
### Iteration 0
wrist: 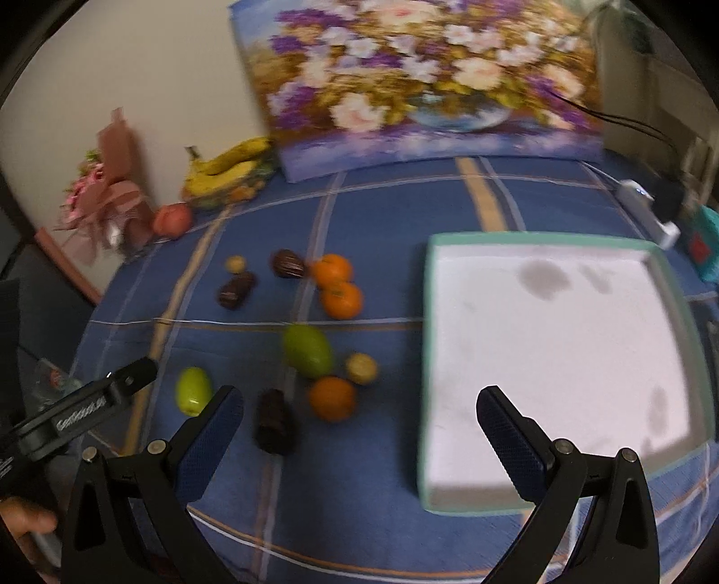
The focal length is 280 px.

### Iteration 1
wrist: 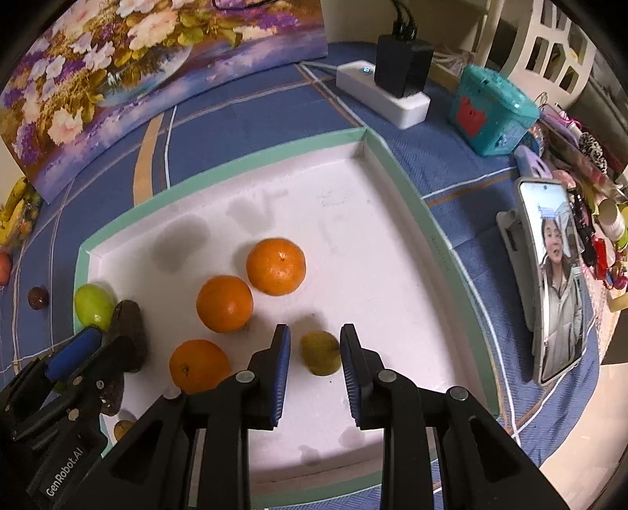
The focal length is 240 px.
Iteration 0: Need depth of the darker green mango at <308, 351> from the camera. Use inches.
about 8.3 inches
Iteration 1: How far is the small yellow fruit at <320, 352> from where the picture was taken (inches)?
about 4.5 inches
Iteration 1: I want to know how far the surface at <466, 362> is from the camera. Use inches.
about 4.9 inches
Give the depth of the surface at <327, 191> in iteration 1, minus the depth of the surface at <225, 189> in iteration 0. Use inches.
-10.2 inches
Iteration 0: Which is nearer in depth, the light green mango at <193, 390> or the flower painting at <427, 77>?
the light green mango
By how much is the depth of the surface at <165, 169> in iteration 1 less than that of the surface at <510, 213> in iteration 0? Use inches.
2.8 inches
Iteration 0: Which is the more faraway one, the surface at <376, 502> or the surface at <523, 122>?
the surface at <523, 122>
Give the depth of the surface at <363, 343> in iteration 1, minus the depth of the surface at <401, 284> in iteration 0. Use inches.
-4.7 inches
